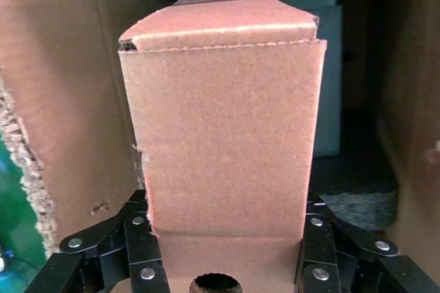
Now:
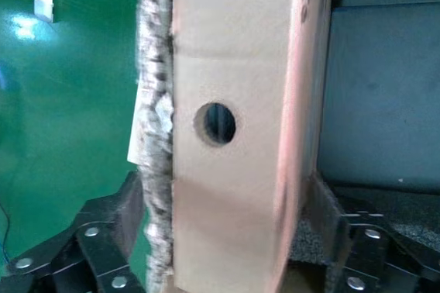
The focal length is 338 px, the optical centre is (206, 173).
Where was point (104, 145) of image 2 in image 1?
hidden
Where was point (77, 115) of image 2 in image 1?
hidden
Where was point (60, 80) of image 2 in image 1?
hidden
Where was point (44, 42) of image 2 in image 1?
hidden
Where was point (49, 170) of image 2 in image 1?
hidden
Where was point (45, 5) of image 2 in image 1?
hidden
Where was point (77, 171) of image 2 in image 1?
hidden
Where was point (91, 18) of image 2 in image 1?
hidden
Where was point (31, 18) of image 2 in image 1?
hidden
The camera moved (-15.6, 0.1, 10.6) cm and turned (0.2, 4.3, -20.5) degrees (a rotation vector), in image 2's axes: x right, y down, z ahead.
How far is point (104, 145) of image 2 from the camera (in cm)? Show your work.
In image 1: hidden, so can't triangulate
Depth by eye ≈ 120.0 cm
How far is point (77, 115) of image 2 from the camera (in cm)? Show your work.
In image 1: hidden, so can't triangulate
Depth by eye ≈ 120.2 cm
